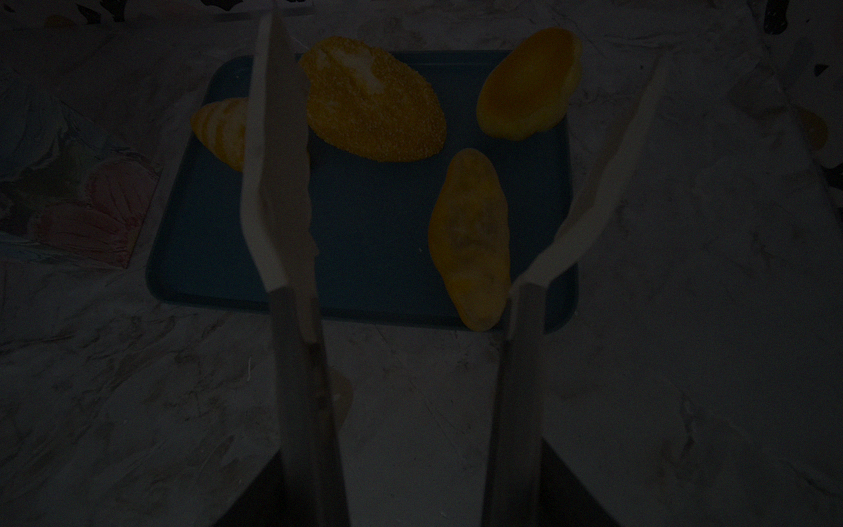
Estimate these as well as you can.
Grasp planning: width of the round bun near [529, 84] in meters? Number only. 0.068
